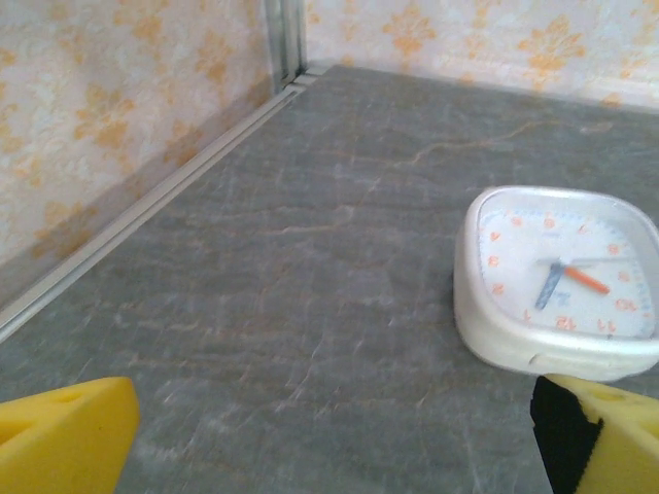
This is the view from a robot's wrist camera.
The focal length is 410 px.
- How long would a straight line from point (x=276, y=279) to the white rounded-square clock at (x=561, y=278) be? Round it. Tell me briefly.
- Approximately 15 cm.
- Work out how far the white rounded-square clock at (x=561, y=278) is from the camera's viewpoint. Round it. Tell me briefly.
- Approximately 19 cm.
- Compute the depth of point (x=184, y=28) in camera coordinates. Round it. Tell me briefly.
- It's roughly 37 cm from the lens.
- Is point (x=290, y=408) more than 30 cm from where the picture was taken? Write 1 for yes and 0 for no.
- 0
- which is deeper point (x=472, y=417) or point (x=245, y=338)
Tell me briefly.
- point (x=245, y=338)
